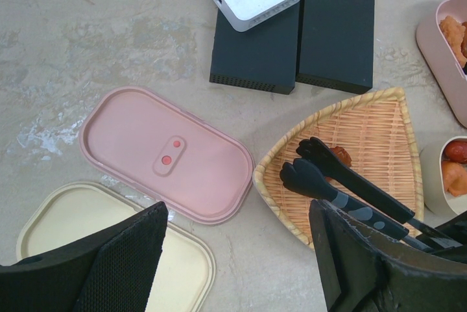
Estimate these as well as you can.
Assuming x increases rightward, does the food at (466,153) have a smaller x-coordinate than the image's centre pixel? No
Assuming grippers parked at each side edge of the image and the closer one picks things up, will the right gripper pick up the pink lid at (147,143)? No
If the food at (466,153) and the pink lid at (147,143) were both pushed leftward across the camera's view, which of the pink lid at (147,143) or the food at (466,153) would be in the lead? The pink lid
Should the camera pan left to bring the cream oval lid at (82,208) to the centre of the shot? Yes
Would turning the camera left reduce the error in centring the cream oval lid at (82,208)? Yes
